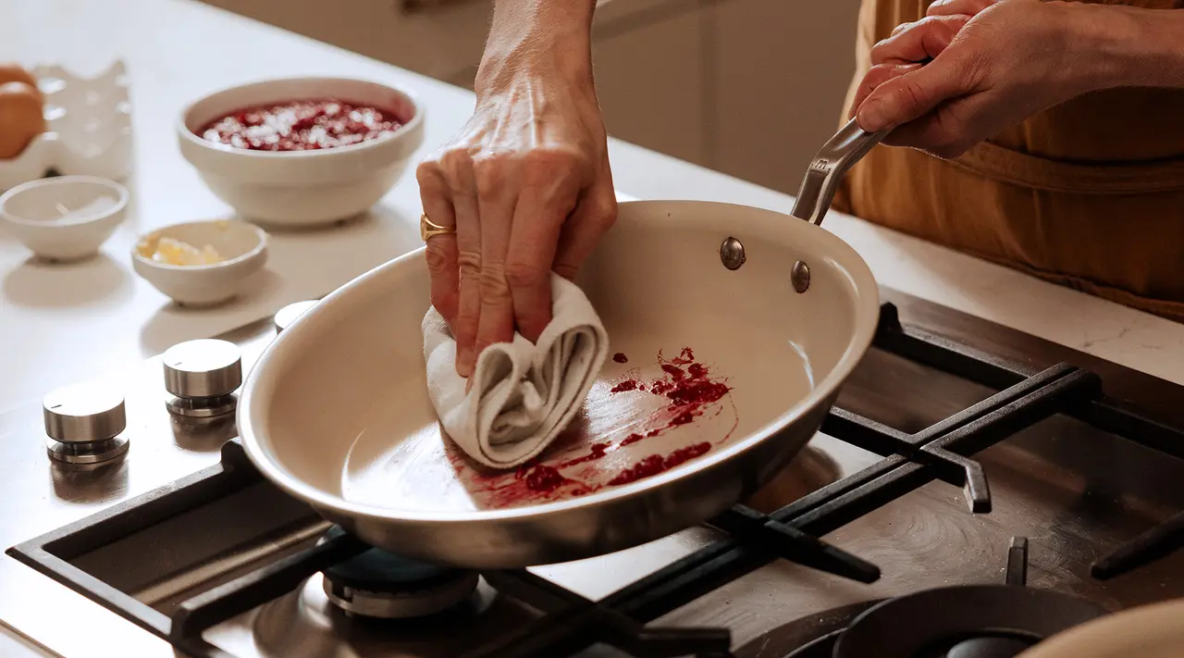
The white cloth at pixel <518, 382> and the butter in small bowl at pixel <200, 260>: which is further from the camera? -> the butter in small bowl
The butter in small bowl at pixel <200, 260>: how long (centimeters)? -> 7 centimetres
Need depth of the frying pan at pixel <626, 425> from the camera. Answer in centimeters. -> 93 centimetres
